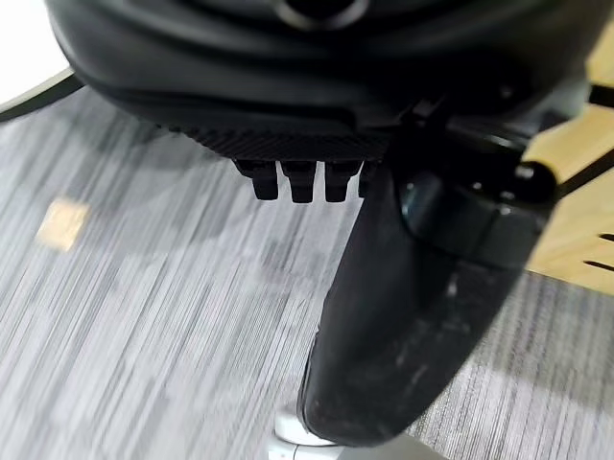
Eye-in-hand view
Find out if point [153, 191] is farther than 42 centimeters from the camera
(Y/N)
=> Y
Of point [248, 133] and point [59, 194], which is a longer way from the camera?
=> Point [59, 194]
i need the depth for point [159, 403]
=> 61.5 centimeters
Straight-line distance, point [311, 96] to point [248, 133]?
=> 2.1 centimeters
